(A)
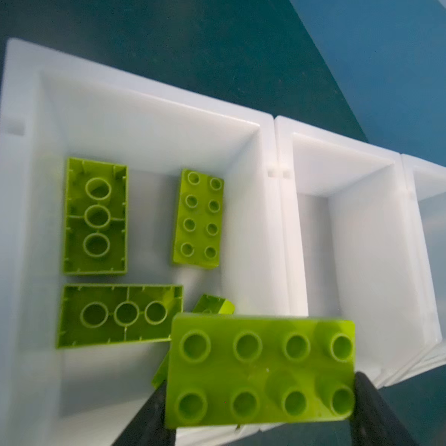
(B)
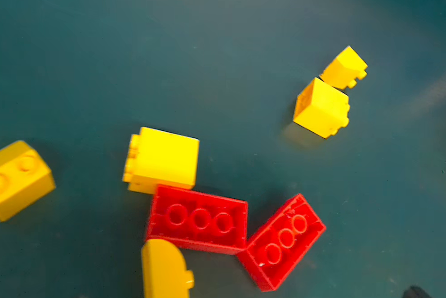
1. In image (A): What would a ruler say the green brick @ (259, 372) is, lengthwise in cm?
6.2 centimetres.
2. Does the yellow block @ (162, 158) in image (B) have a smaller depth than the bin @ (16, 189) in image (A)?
No.
